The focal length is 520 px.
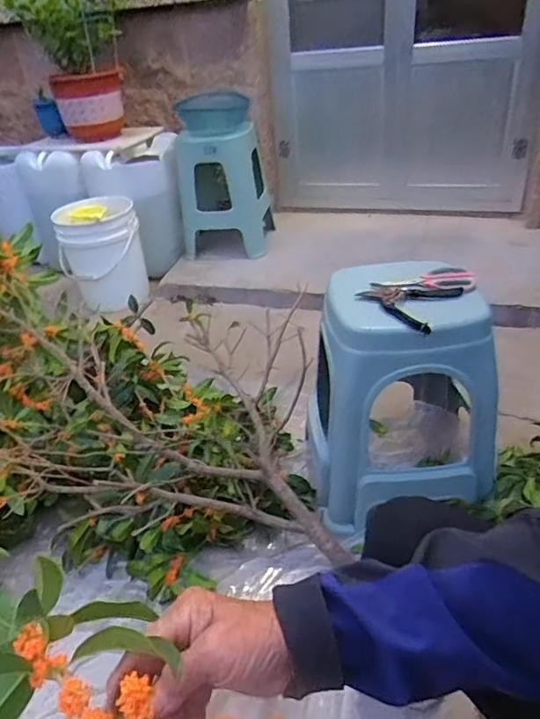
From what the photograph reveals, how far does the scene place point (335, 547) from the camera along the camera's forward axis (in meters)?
1.023

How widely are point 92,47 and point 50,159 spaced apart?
49.4 centimetres

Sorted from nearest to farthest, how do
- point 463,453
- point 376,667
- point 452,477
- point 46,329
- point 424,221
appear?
1. point 376,667
2. point 452,477
3. point 46,329
4. point 463,453
5. point 424,221

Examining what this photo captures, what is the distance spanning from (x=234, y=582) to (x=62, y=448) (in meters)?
0.437

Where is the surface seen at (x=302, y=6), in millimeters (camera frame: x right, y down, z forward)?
(142, -1562, 2316)

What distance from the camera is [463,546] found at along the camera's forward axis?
1.261ft

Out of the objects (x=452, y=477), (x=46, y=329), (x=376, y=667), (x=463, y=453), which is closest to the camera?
(x=376, y=667)

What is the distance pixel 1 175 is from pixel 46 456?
6.600 ft

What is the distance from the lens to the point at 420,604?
1.177 feet

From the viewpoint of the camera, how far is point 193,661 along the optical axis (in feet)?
1.127

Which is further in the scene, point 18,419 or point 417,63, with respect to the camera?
point 417,63

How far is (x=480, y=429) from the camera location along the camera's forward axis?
101.5 cm

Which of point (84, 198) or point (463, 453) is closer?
point (463, 453)

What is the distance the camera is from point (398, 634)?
353 mm

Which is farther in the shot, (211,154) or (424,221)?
(424,221)

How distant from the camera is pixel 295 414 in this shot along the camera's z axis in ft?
4.635

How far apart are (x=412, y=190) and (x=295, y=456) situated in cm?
169.2

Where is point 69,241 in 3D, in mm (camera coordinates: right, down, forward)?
(-782, -463, 2048)

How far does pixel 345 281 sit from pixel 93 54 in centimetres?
184.6

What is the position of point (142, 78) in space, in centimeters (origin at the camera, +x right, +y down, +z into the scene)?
(-60.9, -133.8, 249.3)

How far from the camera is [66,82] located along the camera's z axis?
7.306 ft

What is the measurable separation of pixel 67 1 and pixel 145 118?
578mm

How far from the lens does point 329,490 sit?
44.12 inches
